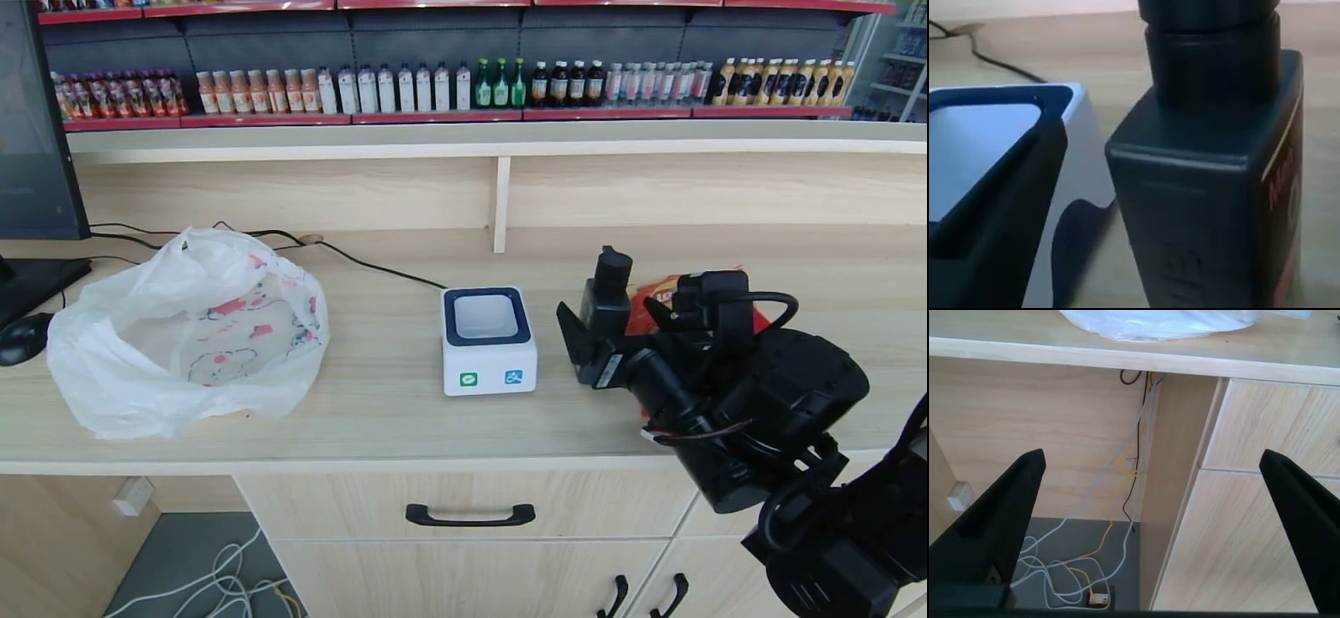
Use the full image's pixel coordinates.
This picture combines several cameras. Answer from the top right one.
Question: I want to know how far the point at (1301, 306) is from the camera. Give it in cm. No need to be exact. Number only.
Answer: 16

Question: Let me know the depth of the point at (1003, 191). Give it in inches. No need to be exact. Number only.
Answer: 4

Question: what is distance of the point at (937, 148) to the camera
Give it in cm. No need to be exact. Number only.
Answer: 21

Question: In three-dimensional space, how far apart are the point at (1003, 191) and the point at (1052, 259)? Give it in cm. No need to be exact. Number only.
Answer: 9

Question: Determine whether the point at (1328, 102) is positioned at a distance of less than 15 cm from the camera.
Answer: No

